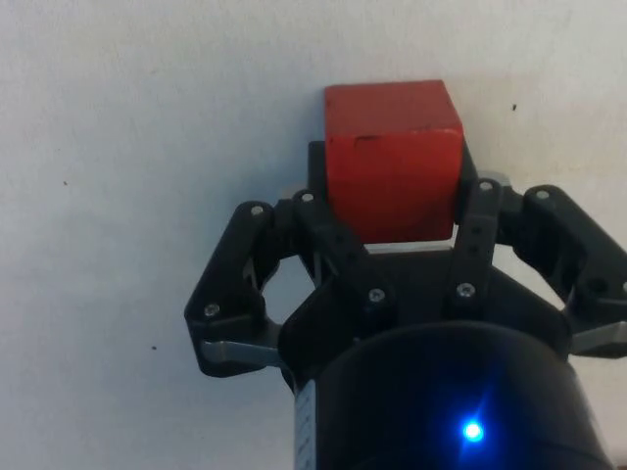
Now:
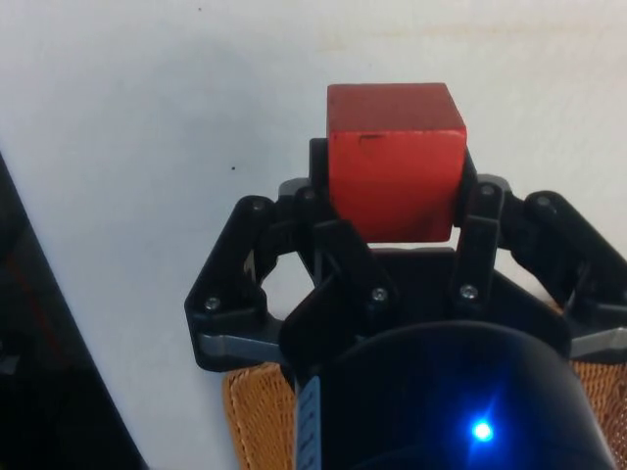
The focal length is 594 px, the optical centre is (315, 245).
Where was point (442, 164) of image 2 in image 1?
moved
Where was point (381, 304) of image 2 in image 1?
moved
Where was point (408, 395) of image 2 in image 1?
on the gripper
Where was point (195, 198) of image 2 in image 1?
[115, 380]
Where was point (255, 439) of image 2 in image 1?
out of view
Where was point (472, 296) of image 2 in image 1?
moved
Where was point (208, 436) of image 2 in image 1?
out of view
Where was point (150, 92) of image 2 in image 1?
[30, 276]
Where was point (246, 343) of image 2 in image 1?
moved
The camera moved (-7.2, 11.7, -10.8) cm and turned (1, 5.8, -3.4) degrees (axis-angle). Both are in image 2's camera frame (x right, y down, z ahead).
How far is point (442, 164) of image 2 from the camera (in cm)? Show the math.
Match in image 1: it moved, so can't triangulate
Depth ~ 18.2 cm
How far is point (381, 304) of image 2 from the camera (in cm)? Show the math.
Match in image 1: it moved, so can't triangulate
Depth ~ 13.3 cm
